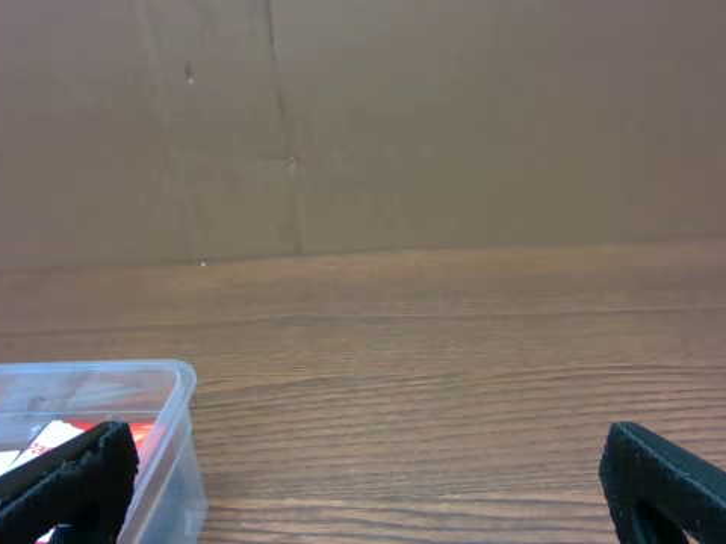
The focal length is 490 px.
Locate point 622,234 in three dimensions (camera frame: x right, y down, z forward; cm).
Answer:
(32.8, -4.7, 61.7)

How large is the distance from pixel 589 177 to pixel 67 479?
0.62m

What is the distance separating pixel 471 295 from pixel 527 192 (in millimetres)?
167

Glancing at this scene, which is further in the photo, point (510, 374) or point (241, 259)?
point (241, 259)

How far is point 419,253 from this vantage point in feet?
2.06

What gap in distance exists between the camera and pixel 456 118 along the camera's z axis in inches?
22.15

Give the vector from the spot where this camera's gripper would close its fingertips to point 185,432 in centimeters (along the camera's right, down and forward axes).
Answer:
(-8.9, 4.7, 15.2)

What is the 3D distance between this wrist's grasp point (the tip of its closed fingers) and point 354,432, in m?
0.27

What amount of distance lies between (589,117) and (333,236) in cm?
33.2

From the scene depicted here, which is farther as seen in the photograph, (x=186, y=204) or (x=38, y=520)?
(x=186, y=204)

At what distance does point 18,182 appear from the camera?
609 mm

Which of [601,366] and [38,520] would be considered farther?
[601,366]

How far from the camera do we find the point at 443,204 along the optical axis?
1.993 feet

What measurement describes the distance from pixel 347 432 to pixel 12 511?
0.996 ft

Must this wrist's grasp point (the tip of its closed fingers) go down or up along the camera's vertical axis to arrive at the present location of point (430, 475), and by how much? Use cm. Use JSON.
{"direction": "down", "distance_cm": 9.7}

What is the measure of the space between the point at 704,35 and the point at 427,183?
0.33m

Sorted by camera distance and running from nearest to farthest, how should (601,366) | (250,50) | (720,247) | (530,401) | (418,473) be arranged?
(418,473)
(530,401)
(601,366)
(250,50)
(720,247)

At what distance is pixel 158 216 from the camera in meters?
0.62

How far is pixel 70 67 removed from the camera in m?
0.55

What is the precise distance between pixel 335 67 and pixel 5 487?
541 mm

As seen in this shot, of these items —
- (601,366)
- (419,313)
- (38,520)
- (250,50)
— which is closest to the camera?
(38,520)

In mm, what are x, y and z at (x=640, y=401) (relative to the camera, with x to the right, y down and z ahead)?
(206, 96, 362)

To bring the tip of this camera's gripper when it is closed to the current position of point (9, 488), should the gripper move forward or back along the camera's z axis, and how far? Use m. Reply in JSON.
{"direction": "back", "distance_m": 0.028}

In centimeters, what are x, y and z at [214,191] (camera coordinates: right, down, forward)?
(-18.5, -10.1, 60.9)

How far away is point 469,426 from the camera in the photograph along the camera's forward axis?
35.2 cm

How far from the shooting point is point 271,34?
53.0 centimetres

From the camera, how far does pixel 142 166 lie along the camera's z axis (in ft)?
1.96
